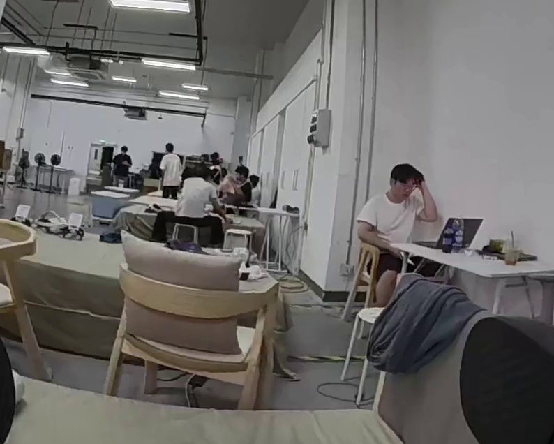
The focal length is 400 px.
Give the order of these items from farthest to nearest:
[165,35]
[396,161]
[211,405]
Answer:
[165,35] → [396,161] → [211,405]

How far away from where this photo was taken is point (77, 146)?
22.435 feet

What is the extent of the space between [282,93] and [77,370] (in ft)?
19.130

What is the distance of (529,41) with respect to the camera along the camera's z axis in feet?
6.487

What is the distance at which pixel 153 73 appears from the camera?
714.9cm

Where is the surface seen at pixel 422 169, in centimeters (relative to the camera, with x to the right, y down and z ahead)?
(129.3, -42.2, 337.3)

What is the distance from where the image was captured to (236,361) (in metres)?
1.354

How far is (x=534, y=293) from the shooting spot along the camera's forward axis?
1700 mm

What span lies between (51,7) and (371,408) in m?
10.106

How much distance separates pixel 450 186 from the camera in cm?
295.6

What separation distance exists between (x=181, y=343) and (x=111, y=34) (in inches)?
343.59

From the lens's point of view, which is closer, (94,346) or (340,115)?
(94,346)

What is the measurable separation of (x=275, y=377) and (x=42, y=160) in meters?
6.492

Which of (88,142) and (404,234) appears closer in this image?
(404,234)

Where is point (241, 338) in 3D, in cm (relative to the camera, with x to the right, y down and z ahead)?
(-12.9, 45.2, 150.7)

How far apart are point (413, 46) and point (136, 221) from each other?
3918 mm

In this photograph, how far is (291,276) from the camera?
187.91 inches

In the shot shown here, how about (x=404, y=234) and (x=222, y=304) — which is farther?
(x=404, y=234)

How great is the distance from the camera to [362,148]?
368.1cm

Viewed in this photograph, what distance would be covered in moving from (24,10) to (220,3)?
5.044 metres

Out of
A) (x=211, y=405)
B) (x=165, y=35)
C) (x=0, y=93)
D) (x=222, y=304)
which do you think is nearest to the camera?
(x=222, y=304)

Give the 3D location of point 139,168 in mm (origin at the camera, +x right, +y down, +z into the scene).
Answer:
(-2574, -946, 7083)

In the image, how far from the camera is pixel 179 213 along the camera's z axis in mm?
4920
